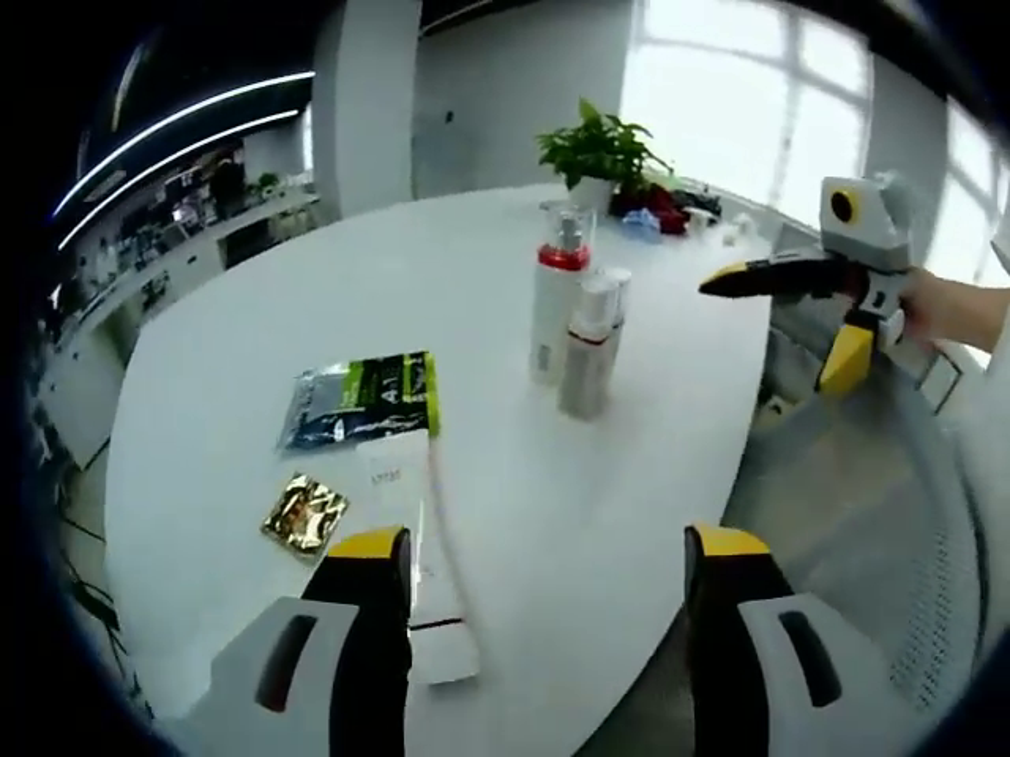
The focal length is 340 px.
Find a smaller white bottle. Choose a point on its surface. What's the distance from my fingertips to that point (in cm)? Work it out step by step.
Where the fingertips would meet: at (529, 517), depth ≈ 12.4 cm
Smaller white bottle: at (587, 350), depth ≈ 24.5 cm
Ahead = object depth − fingertip depth = 24.5 − 12.4 = 12.1 cm
Right of the fingertips ≈ 4.1 cm
Down from the fingertips ≈ -7.9 cm
Straight-line distance = √(ahead² + right² + down²) = √(12.1² + 4.1² + (-7.9)²) = 15.0 cm
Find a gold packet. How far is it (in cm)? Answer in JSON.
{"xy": [306, 513], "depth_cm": 19.6}
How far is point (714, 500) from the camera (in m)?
0.235
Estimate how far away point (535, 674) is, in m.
0.139
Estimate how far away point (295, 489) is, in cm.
20.8
